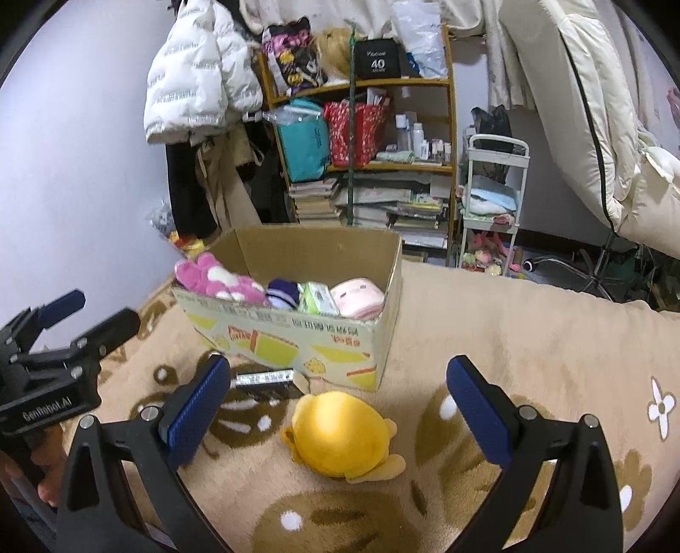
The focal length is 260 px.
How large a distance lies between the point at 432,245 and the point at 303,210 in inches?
22.09

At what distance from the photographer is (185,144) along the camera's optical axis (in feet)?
2.67

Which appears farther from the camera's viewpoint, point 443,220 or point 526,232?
point 526,232

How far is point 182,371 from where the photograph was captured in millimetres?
298

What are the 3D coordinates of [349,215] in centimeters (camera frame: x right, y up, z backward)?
(3.9, 24.3, -93.8)

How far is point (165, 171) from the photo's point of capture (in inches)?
39.19

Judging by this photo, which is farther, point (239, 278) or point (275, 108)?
point (275, 108)

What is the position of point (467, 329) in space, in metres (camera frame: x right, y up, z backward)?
(0.165, -0.060, -0.305)

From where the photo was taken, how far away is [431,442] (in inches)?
8.16

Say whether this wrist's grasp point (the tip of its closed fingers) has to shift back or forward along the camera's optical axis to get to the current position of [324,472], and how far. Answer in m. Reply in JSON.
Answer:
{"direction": "forward", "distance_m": 0.047}

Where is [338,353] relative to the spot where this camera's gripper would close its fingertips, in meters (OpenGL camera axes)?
(-0.002, -0.027, -0.099)

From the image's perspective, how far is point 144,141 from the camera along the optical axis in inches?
33.45

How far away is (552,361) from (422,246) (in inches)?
34.63

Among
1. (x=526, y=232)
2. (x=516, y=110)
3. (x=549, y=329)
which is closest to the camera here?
(x=549, y=329)

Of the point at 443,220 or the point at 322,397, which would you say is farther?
the point at 443,220

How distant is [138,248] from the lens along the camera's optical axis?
0.98m

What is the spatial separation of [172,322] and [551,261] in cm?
138.3

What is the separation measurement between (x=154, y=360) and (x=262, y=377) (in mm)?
229

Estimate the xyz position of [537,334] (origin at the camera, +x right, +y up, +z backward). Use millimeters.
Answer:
(264, -70, -271)

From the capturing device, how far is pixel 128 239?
3.010 ft

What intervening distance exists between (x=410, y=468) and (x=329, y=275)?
26.1 centimetres

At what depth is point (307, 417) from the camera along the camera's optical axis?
0.705 ft

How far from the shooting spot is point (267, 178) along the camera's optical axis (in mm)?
1130

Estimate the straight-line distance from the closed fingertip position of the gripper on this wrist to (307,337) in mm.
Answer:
102

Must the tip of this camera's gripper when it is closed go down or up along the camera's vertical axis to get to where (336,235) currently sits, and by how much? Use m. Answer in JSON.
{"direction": "up", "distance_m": 0.094}

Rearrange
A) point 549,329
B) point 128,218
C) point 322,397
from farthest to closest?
point 128,218 > point 549,329 > point 322,397

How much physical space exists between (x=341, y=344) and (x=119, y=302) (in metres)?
1.28
